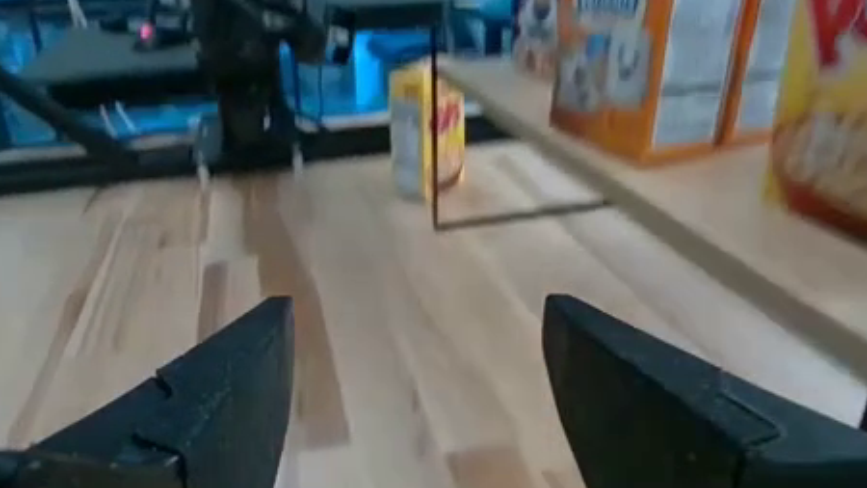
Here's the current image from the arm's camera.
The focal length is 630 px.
the orange box at column 748, row 116 lateral side: Right.
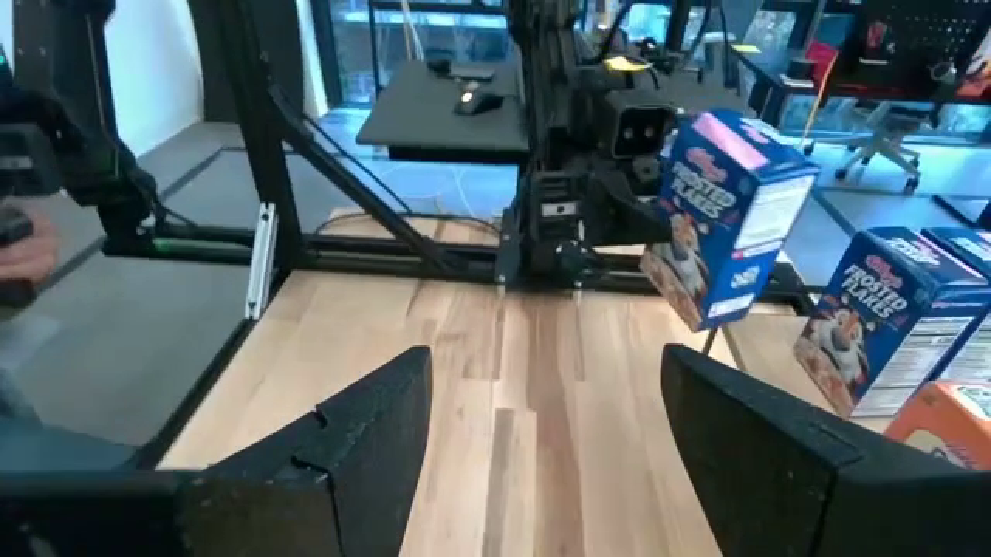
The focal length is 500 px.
the orange box at column 940, row 424 lateral side: Right.
